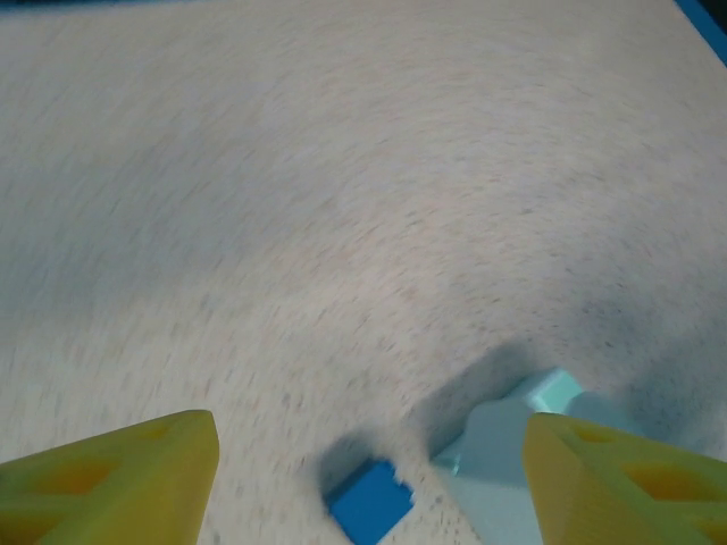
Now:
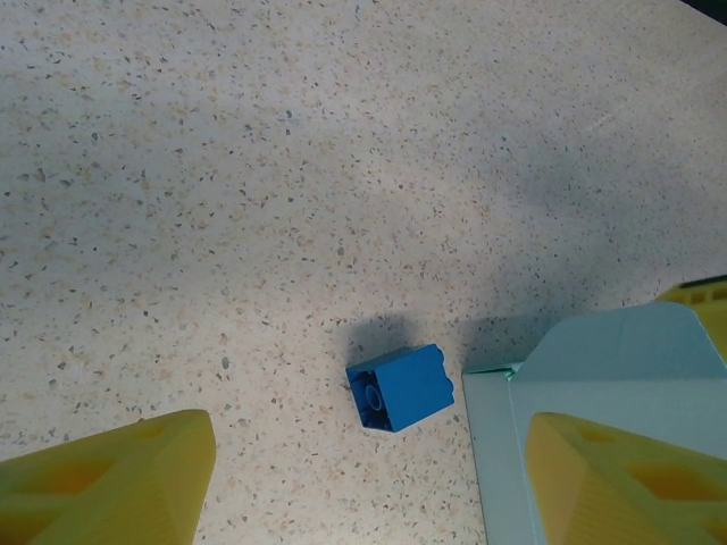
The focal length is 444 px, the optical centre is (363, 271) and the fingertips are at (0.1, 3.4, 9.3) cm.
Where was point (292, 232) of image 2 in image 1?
[239, 401]
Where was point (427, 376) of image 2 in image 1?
[381, 493]
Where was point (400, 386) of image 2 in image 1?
[361, 511]
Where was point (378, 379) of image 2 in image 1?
[340, 511]
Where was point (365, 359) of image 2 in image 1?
[337, 483]
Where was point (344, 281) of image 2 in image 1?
[298, 421]
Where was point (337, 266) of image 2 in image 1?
[288, 411]
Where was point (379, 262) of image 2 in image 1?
[325, 390]
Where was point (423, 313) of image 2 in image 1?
[378, 418]
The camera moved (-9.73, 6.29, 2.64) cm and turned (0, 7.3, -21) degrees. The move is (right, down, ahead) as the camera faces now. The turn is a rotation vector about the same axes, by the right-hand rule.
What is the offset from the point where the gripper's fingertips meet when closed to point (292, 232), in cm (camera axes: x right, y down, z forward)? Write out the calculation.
Match in image 1: (239, 401)
Lens distortion: small
Without the rotation = (239, 401) rotated by (0, -7.3, 21) degrees = (135, 341)
Disparity in x = 135 - 292 = -157 px
Pixels from centre = 135 - 363 = -228 px
Depth = (focal length × move right - pixels from centre × move ahead) / disparity = (444 × (-9.73) - (-228) × 2.64) / (-157) = (-4320.12 - (-601.92)) / (-157) = -3718.2 / (-157) = 23.7 cm
Right of the camera = (x - centre x) × depth / focal length = (292 - 363) × 23.7 / 444 = -3.8 cm
Down from the camera = (y - centre y) × depth / focal length = (232 - 271) × 23.7 / 444 = -2.1 cm
Offset = (right, down, depth) - fingertips = (-3.8, -2.1, 23.7) - (0.1, 3.4, 9.3) = (-3.9, -5.5, 14.4) cm
Is that point where the fingertips would close? no
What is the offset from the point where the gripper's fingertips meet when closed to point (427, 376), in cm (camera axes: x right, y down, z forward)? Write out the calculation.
Match in image 1: (381, 493)
Lens distortion: small
Without the rotation = (381, 493) rotated by (0, -7.3, 21) degrees = (243, 477)
Disparity in x = 243 - 427 = -184 px
Pixels from centre = 243 - 363 = -120 px
Depth = (focal length × move right - pixels from centre × move ahead) / disparity = (444 × (-9.73) - (-120) × 2.64) / (-184) = (-4320.12 - (-316.8)) / (-184) = -4003.32 / (-184) = 21.8 cm
Right of the camera = (x - centre x) × depth / focal length = (427 - 363) × 21.8 / 444 = 3.1 cm
Down from the camera = (y - centre y) × depth / focal length = (376 - 271) × 21.8 / 444 = 5.2 cm
Offset = (right, down, depth) - fingertips = (3.1, 5.2, 21.8) - (0.1, 3.4, 9.3) = (3.0, 1.8, 12.5) cm
Is that point where the fingertips would close? no
